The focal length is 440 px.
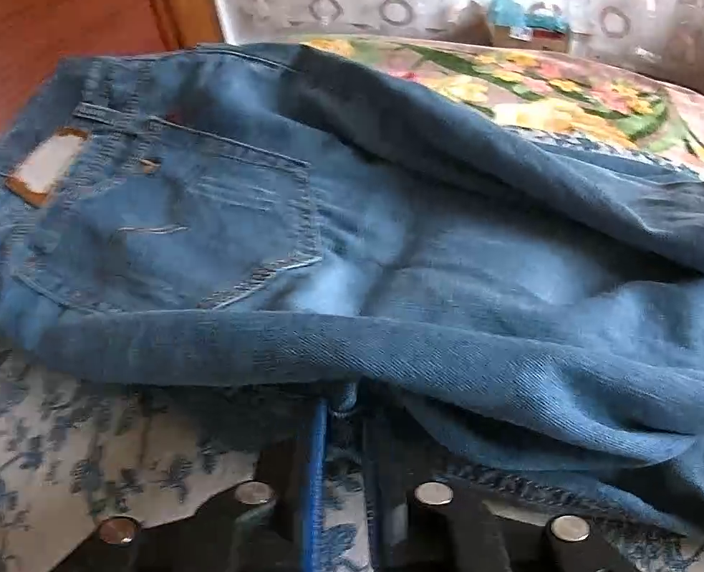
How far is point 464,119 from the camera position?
187mm

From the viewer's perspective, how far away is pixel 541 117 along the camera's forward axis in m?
0.735

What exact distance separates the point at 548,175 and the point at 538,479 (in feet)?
0.396

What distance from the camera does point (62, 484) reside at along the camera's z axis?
142 millimetres

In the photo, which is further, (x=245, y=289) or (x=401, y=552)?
(x=245, y=289)

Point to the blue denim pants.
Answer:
[415, 269]

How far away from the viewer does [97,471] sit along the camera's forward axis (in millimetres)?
147

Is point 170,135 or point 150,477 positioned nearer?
point 150,477

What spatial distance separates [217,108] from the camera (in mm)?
235

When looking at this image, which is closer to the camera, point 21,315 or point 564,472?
point 564,472

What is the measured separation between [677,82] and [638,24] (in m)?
0.283

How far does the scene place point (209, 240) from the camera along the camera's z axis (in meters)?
0.191

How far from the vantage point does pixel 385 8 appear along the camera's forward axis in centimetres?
157.2

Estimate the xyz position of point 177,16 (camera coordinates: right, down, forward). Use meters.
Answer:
(-0.467, -0.736, 0.984)

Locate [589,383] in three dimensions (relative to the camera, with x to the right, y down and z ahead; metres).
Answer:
(0.064, 0.026, 0.106)

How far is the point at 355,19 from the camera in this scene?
1651mm

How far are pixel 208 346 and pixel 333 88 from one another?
0.532 ft

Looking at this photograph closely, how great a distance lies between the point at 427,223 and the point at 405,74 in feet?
2.757
